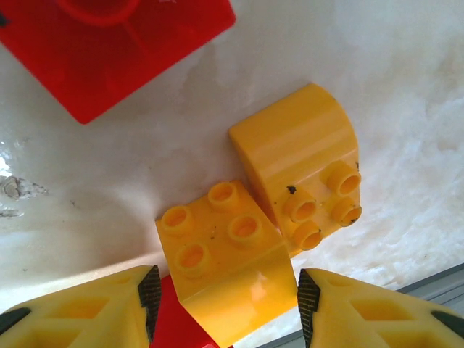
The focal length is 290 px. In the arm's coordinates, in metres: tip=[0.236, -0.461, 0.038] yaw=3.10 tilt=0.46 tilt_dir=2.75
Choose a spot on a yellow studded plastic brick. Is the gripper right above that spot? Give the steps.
Yellow studded plastic brick: at (224, 260)
Going straight down, the gripper lands at: (229, 280)
Error right in the image ≈ -0.005 m
Error up in the image ≈ 0.019 m
Image right, in the arm's axes = (cos(yaw), sin(yaw)) = (cos(3.10), sin(3.10)) = (-0.999, 0.042)
Image up, in the arm's axes = (-sin(yaw), cos(yaw)) = (-0.042, -0.999)
Move = error right × image right + error up × image up = -0.005 × (-0.999, 0.042) + 0.019 × (-0.042, -0.999) = (0.004, -0.019) m
Goal = tip + move = (0.236, -0.461) + (0.004, -0.019) = (0.240, -0.480) m
Length of the move = √(0.004² + (-0.019)²) = 0.019 m
Lined up (within 0.02 m)? 0.019 < 0.02, so yes
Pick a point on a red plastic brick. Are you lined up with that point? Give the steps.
Red plastic brick: at (109, 50)
Going straight down, the gripper lands at: (229, 280)
Error right in the image ≈ -0.022 m
Error up in the image ≈ 0.073 m
Image right, in the arm's axes = (cos(yaw), sin(yaw)) = (cos(3.10), sin(3.10)) = (-0.999, 0.042)
Image up, in the arm's axes = (-sin(yaw), cos(yaw)) = (-0.042, -0.999)
Move = error right × image right + error up × image up = -0.022 × (-0.999, 0.042) + 0.073 × (-0.042, -0.999) = (0.019, -0.074) m
Goal = tip + move = (0.236, -0.461) + (0.019, -0.074) = (0.255, -0.535) m
Length of the move = √(0.019² + (-0.074)²) = 0.076 m
Lined up (within 0.02 m)? 0.076 ≥ 0.02, so no
